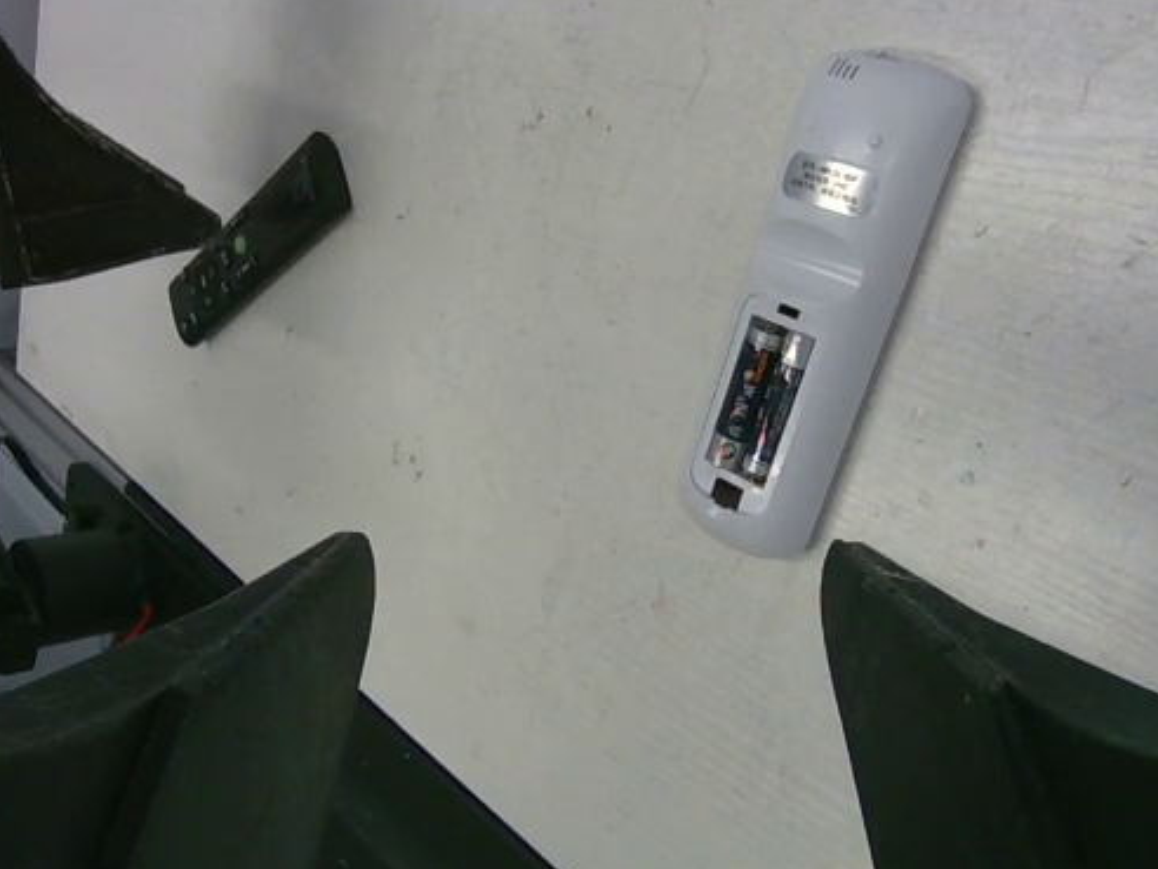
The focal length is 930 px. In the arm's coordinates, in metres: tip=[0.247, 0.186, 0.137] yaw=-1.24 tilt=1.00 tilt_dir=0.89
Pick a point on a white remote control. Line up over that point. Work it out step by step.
White remote control: at (881, 121)
Spot straight below the gripper: (916, 484)
Offset right in the picture ≈ -0.004 m
Offset up in the picture ≈ 0.094 m
Picture right, in the arm's axes = (cos(yaw), sin(yaw)) = (cos(-1.24), sin(-1.24)) = (0.325, -0.946)
Picture up, in the arm's axes = (-sin(yaw), cos(yaw)) = (0.946, 0.325)
Move = offset right · picture right + offset up · picture up = -0.004 · (0.325, -0.946) + 0.094 · (0.946, 0.325) = (0.088, 0.034) m
Target = tip + move = (0.247, 0.186) + (0.088, 0.034) = (0.335, 0.220) m
Length of the move = √(0.088² + 0.034²) = 0.094 m
Lined up before moving (within 0.02 m)? 0.094 ≥ 0.02, so no
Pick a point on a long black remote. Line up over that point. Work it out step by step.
Long black remote: at (300, 203)
Spot straight below the gripper: (916, 484)
Offset right in the picture ≈ -0.275 m
Offset up in the picture ≈ 0.103 m
Picture right, in the arm's axes = (cos(yaw), sin(yaw)) = (cos(-1.24), sin(-1.24)) = (0.325, -0.946)
Picture up, in the arm's axes = (-sin(yaw), cos(yaw)) = (0.946, 0.325)
Move = offset right · picture right + offset up · picture up = -0.275 · (0.325, -0.946) + 0.103 · (0.946, 0.325) = (0.008, 0.294) m
Target = tip + move = (0.247, 0.186) + (0.008, 0.294) = (0.255, 0.480) m
Length of the move = √(0.008² + 0.294²) = 0.294 m
Lined up before moving (within 0.02 m)? 0.294 ≥ 0.02, so no
